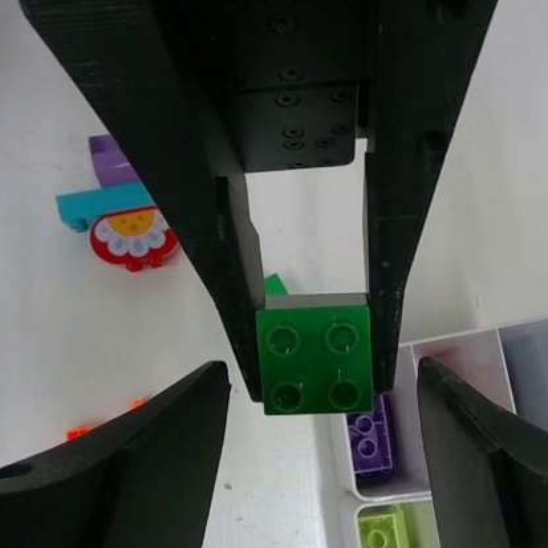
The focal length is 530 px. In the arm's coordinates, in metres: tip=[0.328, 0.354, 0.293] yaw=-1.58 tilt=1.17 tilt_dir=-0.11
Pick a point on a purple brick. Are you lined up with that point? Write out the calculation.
Purple brick: at (372, 445)
Where the gripper would land if lowered straight down: (322, 371)
Error right in the image ≈ 0.073 m
Error up in the image ≈ -0.015 m
Image right, in the arm's axes = (cos(yaw), sin(yaw)) = (cos(-1.58), sin(-1.58)) = (-0.009, -1.000)
Image up, in the arm's axes = (-sin(yaw), cos(yaw)) = (1.000, -0.009)
Move = error right × image right + error up × image up = 0.073 × (-0.009, -1.000) + (-0.015) × (1.000, -0.009) = (-0.016, -0.073) m
Target = tip + move = (0.328, 0.354) + (-0.016, -0.073) = (0.312, 0.281) m
Distance to move = √((-0.016)² + (-0.073)²) = 0.075 m
Lined up (within 0.02 m)? 0.075 ≥ 0.02, so no
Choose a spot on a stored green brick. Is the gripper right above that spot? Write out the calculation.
Stored green brick: at (384, 532)
Where the gripper would land if lowered straight down: (322, 371)
Error right in the image ≈ 0.078 m
Error up in the image ≈ -0.072 m
Image right, in the arm's axes = (cos(yaw), sin(yaw)) = (cos(-1.58), sin(-1.58)) = (-0.009, -1.000)
Image up, in the arm's axes = (-sin(yaw), cos(yaw)) = (1.000, -0.009)
Move = error right × image right + error up × image up = 0.078 × (-0.009, -1.000) + (-0.072) × (1.000, -0.009) = (-0.073, -0.077) m
Target = tip + move = (0.328, 0.354) + (-0.073, -0.077) = (0.255, 0.277) m
Distance to move = √((-0.073)² + (-0.077)²) = 0.106 m
Lined up (within 0.02 m)? 0.106 ≥ 0.02, so no
